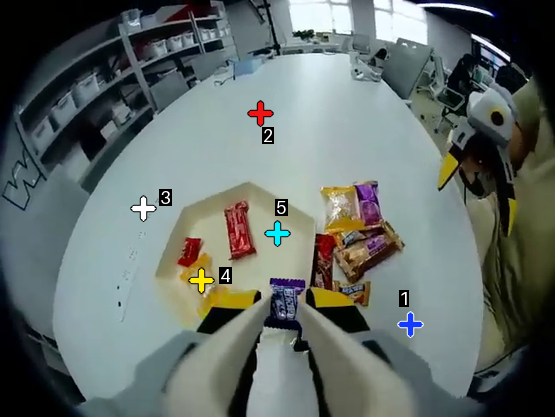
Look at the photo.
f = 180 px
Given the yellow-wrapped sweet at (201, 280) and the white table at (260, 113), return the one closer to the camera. the yellow-wrapped sweet
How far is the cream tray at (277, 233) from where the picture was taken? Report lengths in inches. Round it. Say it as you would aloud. nine inches
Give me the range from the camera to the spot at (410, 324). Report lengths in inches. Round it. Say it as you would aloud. five inches
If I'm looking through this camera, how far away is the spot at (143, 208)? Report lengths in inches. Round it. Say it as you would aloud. twelve inches
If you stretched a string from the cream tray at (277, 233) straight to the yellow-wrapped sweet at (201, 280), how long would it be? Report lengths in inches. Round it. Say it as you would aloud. four inches
